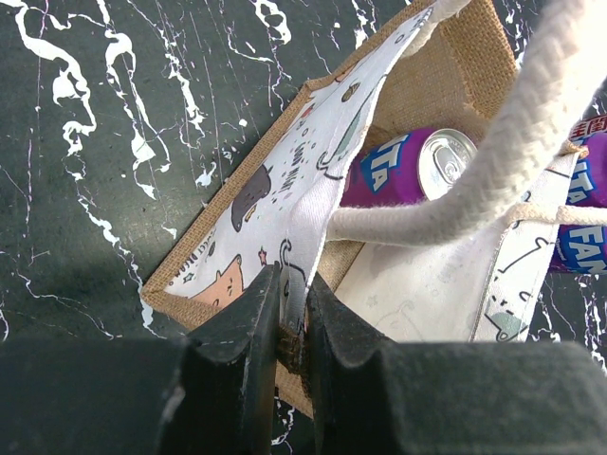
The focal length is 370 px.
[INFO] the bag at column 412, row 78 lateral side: right
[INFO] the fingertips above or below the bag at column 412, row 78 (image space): below
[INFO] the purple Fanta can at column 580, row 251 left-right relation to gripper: right
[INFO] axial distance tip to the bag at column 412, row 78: 6 inches
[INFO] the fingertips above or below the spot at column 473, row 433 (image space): above
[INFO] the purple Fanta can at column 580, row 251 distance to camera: 13 inches
